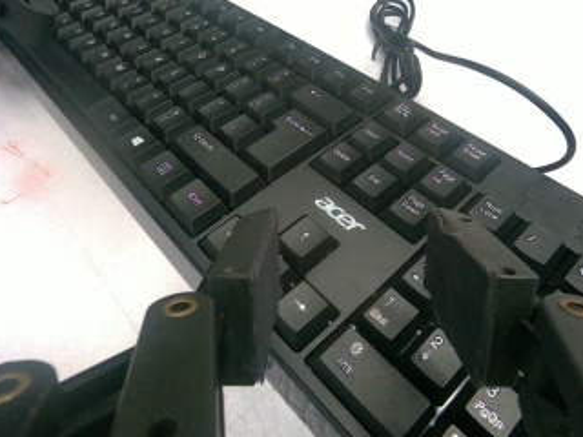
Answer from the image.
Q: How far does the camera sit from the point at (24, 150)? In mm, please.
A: 215 millimetres
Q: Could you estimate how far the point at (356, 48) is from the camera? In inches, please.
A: 10.2 inches
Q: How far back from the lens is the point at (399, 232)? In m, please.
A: 0.145 metres
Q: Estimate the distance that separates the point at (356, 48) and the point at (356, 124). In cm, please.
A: 10.5 centimetres
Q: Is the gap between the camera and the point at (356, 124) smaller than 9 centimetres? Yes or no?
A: No
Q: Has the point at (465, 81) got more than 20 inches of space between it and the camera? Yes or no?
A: No
